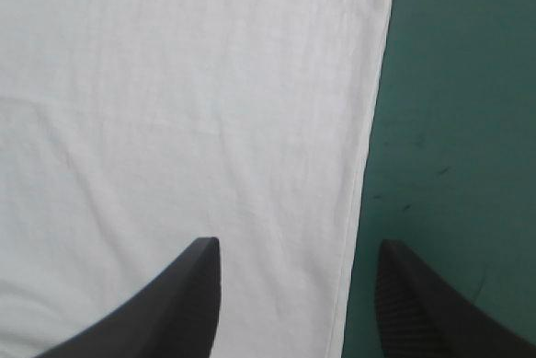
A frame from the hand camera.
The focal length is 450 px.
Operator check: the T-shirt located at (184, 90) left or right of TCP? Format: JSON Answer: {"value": "left"}
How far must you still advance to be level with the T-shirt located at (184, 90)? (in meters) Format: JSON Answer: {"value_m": 0.220}
